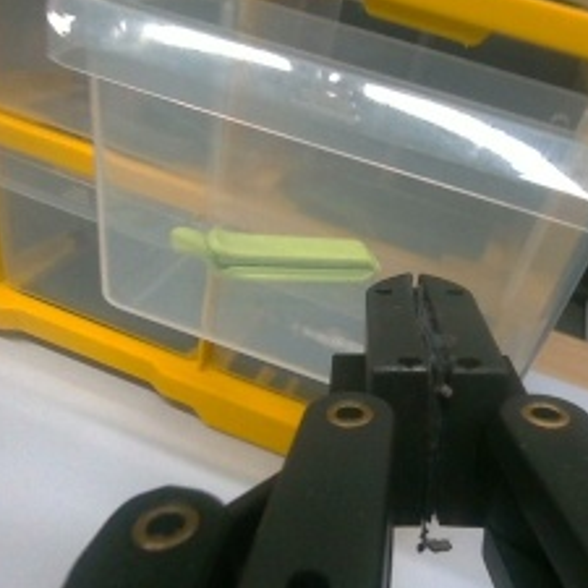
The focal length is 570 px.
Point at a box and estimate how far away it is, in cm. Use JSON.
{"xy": [262, 105], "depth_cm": 10.8}
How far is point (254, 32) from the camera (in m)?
0.189
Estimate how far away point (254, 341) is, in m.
0.158
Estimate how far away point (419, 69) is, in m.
0.182
